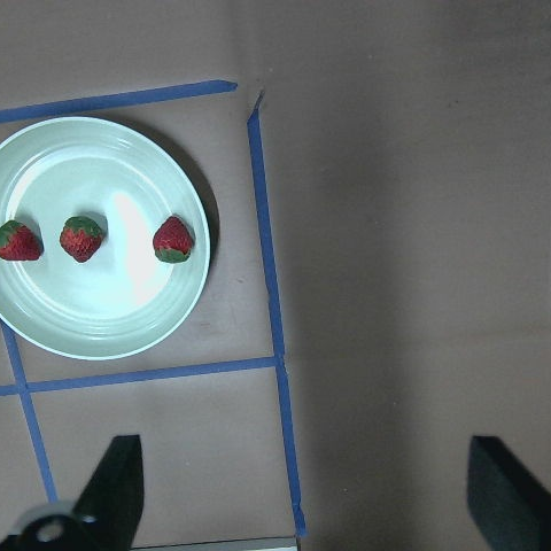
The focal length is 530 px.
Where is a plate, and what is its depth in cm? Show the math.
Position in the image: (75, 321)
Edges: (87, 117), (87, 358)
Span in pixels = 358 - 117 = 241 px
Actual span ≈ 19.8 cm
Distance from the camera = focal length × actual span / span in pixels = 530 × 19.8 / 241 = 43.5 cm
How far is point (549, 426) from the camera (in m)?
0.487
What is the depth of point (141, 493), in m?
0.148
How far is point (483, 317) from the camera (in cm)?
46.0
